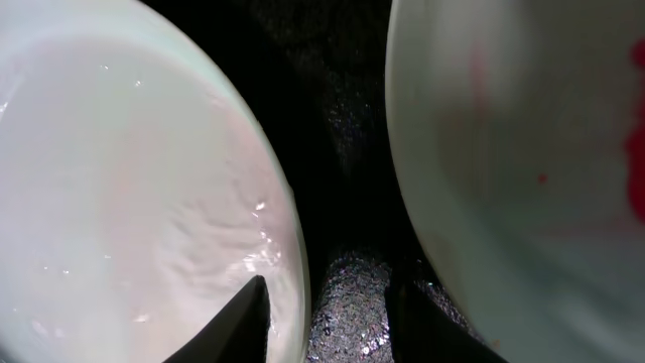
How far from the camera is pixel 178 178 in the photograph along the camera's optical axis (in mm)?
107

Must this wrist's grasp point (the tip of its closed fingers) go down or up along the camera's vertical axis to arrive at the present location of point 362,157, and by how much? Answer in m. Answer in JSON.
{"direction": "up", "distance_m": 0.042}

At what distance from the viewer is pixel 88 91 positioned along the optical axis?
0.110 m

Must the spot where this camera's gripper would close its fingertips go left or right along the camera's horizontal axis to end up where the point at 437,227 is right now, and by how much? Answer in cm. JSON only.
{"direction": "right", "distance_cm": 3.5}

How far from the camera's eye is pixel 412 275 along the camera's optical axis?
101mm

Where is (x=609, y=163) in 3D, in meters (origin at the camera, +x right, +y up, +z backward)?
(0.072, 0.004, -0.081)

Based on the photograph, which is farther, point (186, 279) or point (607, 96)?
point (186, 279)

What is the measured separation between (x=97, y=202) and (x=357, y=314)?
10.1 centimetres

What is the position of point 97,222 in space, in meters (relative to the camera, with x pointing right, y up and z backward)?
(-0.083, -0.016, -0.121)

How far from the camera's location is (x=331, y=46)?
96 millimetres

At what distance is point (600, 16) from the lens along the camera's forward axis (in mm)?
76

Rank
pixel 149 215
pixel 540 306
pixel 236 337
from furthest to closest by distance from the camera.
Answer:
pixel 149 215 → pixel 540 306 → pixel 236 337

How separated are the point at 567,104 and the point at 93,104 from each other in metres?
0.143

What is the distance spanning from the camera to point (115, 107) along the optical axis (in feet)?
0.356

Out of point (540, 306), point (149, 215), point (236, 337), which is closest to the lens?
point (236, 337)

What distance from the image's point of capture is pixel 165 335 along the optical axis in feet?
0.400

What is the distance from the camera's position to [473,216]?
9.4cm

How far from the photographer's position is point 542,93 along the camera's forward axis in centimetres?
8.2

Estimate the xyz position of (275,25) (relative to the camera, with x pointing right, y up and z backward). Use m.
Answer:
(-0.013, 0.047, -0.099)

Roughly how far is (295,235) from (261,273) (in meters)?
0.018

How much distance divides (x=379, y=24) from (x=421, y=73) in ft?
0.069

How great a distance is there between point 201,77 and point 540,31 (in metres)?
0.092

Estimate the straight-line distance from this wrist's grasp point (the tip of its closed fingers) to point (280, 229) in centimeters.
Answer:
2.4

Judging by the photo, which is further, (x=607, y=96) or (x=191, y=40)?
(x=191, y=40)

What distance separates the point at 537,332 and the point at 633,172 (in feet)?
0.160

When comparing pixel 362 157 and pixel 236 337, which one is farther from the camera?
pixel 362 157

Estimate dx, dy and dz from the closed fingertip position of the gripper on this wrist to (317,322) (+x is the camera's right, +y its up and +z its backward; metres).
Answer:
(0.000, -0.013, -0.016)
